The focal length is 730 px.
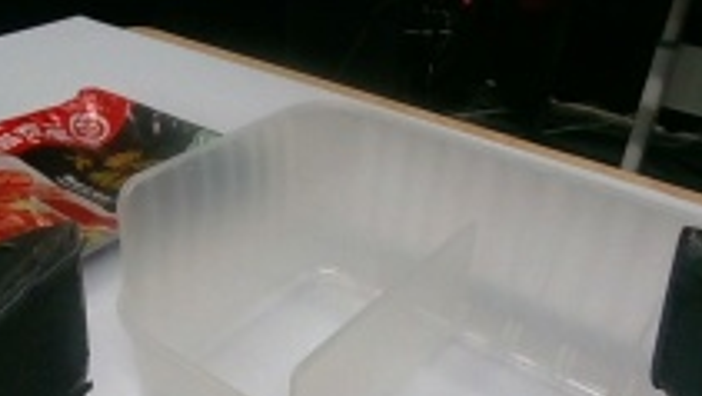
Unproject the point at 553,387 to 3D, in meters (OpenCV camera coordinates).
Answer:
(0.087, 0.082, 0.316)

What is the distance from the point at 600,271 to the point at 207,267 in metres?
0.160

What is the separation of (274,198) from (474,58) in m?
2.094

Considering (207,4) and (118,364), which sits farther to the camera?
(207,4)

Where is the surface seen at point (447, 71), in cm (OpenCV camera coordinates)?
(28.1, -37.3, 219.2)

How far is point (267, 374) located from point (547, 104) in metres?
1.750

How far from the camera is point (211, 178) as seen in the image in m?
0.293

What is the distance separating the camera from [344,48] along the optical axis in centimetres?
187.6

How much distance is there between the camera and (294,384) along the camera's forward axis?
0.727 ft

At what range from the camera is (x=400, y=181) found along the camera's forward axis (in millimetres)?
334

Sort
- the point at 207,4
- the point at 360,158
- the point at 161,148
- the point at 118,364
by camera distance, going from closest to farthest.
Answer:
the point at 118,364, the point at 360,158, the point at 161,148, the point at 207,4

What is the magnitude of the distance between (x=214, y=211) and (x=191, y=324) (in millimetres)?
50

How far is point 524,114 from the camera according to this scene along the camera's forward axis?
2.265 m

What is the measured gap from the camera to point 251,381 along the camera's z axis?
12.00 inches

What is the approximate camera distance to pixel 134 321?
0.826 feet

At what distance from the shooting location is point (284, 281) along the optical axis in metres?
0.357

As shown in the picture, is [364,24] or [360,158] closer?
[360,158]

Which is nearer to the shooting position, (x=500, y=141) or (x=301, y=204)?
(x=301, y=204)

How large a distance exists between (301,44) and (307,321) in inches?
64.96

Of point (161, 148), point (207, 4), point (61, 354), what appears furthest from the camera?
point (207, 4)

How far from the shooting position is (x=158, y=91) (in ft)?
1.913

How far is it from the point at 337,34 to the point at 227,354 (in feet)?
5.335

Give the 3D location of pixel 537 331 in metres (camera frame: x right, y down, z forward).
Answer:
(0.080, 0.058, 0.318)
